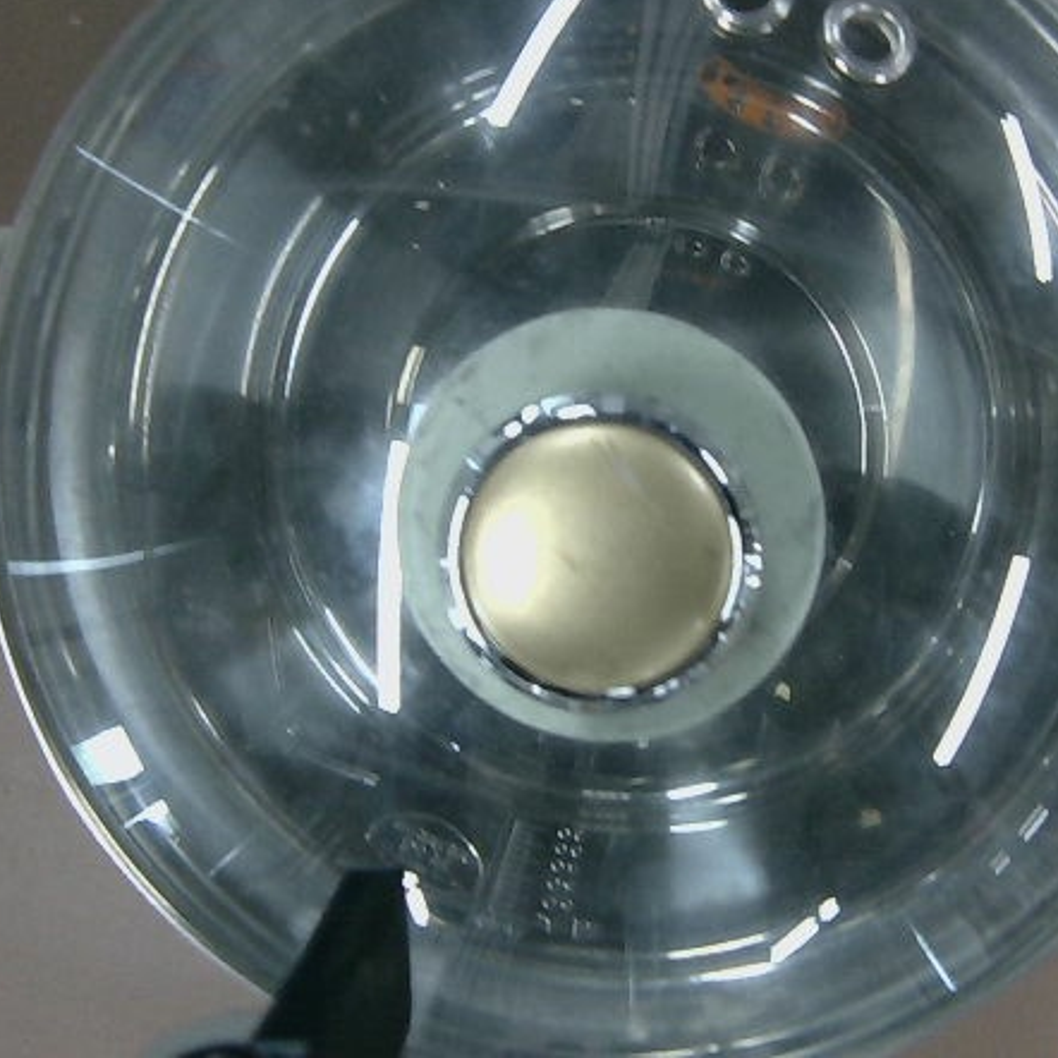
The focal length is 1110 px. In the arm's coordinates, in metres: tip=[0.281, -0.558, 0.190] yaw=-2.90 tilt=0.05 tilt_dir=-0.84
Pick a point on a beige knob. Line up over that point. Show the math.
Beige knob: at (594, 537)
Where the gripper would land: (712, 641)
Error right in the picture: about -0.019 m
Error up in the picture: about 0.052 m
Picture right, in the arm's axes = (cos(yaw), sin(yaw)) = (cos(-2.90), sin(-2.90)) = (-0.971, -0.239)
Picture up, in the arm's axes = (-sin(yaw), cos(yaw)) = (0.239, -0.971)
Move = error right * picture right + error up * picture up = -0.019 * (-0.971, -0.239) + 0.052 * (0.239, -0.971) = (0.031, -0.046) m
Target = tip + move = (0.281, -0.558) + (0.031, -0.046) = (0.312, -0.604) m
Length of the move = sqrt(0.031^2 + (-0.046)^2) = 0.055 m
Lined up already (within 0.02 m)? 0.055 >= 0.02, so no
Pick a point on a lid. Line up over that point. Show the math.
Lid: at (621, 448)
Where the gripper would land: (712, 641)
Error right in the picture: about -0.015 m
Error up in the picture: about 0.064 m
Picture right, in the arm's axes = (cos(yaw), sin(yaw)) = (cos(-2.90), sin(-2.90)) = (-0.971, -0.239)
Picture up, in the arm's axes = (-sin(yaw), cos(yaw)) = (0.239, -0.971)
Move = error right * picture right + error up * picture up = -0.015 * (-0.971, -0.239) + 0.064 * (0.239, -0.971) = (0.030, -0.059) m
Target = tip + move = (0.281, -0.558) + (0.030, -0.059) = (0.311, -0.617) m
Length of the move = sqrt(0.030^2 + (-0.059)^2) = 0.066 m
Lined up already (within 0.02 m)? 0.066 >= 0.02, so no
